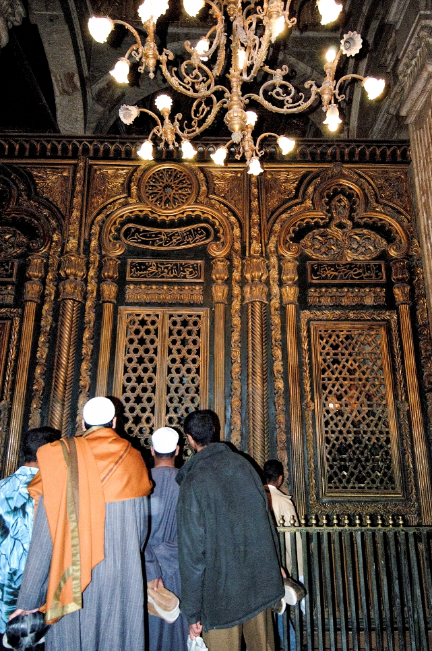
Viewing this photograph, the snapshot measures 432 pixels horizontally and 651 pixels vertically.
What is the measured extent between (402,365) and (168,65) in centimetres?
748

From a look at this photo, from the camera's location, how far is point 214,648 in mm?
2805

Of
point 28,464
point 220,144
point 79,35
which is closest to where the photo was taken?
point 28,464

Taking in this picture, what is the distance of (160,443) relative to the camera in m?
3.74

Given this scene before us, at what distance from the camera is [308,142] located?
6578mm

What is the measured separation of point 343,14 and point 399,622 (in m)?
8.55

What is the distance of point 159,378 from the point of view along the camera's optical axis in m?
5.82

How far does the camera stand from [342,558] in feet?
17.3

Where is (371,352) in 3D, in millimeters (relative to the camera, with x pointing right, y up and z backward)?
(1823, -317, -5943)

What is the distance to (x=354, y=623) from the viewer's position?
12.6 ft

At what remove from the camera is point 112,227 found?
636cm

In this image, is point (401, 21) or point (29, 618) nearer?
point (29, 618)

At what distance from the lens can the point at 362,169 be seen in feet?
21.6

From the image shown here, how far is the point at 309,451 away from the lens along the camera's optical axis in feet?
18.1

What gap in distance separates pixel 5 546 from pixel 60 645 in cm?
60

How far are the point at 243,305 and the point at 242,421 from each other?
1390mm

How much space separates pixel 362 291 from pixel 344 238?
733 mm

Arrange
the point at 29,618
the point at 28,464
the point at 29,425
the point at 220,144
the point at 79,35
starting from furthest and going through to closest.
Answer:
1. the point at 79,35
2. the point at 220,144
3. the point at 29,425
4. the point at 28,464
5. the point at 29,618

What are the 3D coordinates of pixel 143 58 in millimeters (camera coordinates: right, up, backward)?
(-620, 2273, -4339)

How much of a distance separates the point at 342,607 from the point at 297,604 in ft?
1.16

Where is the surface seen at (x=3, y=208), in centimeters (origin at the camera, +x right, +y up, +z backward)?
(-266, 146, -633)

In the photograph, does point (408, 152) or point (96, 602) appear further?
point (408, 152)
